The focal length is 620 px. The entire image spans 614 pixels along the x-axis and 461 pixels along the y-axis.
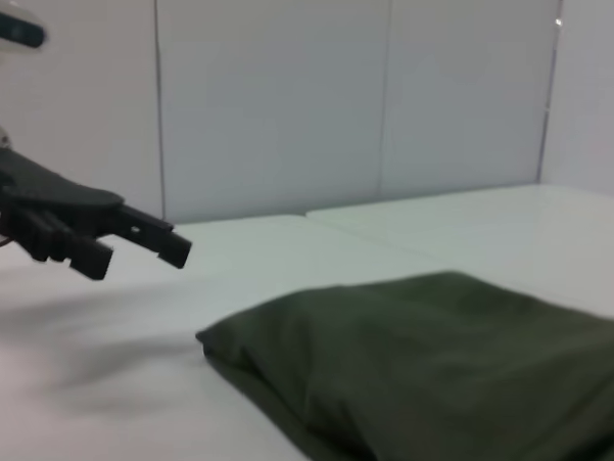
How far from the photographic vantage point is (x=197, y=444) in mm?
343

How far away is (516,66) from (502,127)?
0.363ft

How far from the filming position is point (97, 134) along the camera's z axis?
809 mm

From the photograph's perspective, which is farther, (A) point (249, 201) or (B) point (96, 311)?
(A) point (249, 201)

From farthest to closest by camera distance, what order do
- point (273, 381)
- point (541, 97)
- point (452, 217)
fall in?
point (541, 97) > point (452, 217) > point (273, 381)

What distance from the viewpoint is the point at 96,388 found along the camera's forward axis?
0.403m

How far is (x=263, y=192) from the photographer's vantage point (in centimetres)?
94.8

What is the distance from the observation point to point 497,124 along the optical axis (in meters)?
1.164

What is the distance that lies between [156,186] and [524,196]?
65.4cm

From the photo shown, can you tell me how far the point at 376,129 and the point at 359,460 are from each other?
0.765m

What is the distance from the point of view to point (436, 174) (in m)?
1.123

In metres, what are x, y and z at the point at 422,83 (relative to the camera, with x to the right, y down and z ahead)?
(0.196, -0.250, 1.056)

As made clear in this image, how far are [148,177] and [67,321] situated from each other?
0.368 meters

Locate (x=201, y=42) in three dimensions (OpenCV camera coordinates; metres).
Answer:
(-0.143, -0.256, 0.851)

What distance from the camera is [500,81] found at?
114.0cm

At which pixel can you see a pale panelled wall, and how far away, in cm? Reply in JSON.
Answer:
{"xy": [289, 90], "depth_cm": 93.3}

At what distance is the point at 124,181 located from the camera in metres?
0.838

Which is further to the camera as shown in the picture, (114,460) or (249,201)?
(249,201)
